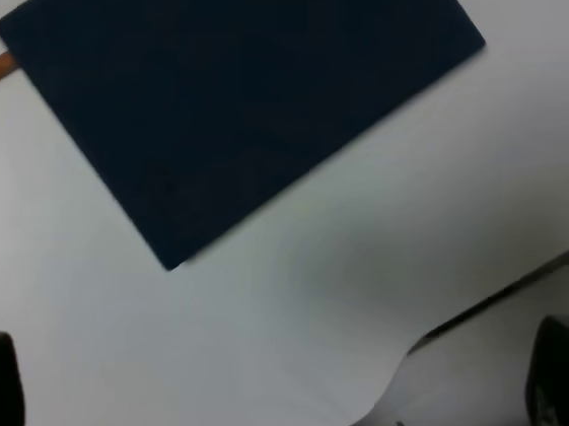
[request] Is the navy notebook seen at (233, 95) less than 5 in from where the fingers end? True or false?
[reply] false
